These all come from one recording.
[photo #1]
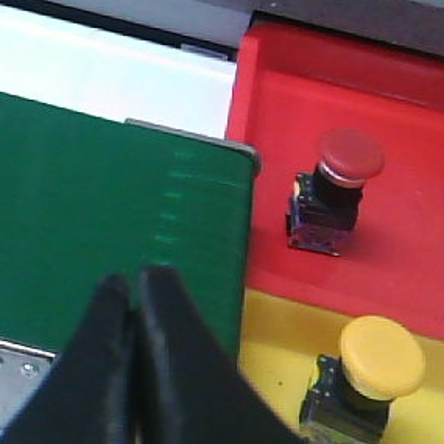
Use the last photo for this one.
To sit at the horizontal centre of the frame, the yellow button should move left.
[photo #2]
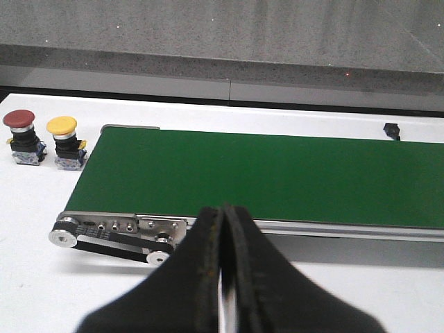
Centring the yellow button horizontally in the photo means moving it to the right.
